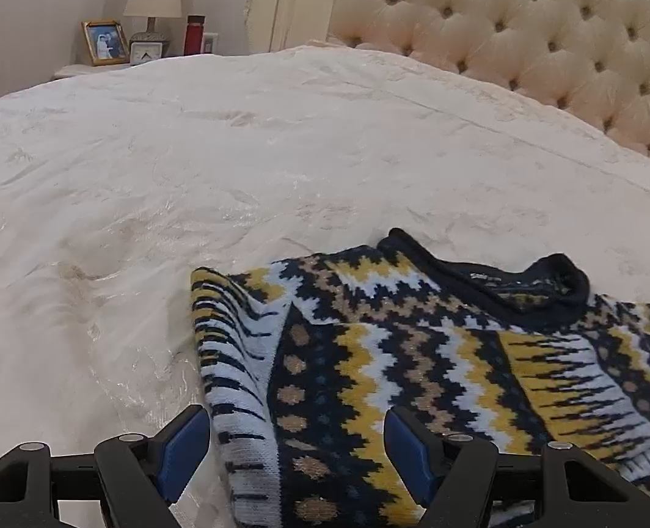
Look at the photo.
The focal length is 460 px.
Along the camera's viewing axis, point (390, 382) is 0.21 m out.
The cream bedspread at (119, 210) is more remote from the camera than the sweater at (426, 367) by 0.06 m.
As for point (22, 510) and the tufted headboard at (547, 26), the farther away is the tufted headboard at (547, 26).
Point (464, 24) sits 1.10 m from the camera.
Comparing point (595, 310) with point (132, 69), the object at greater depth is point (132, 69).
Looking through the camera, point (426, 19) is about 1.12 m away.
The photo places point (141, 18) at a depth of 1.31 m.
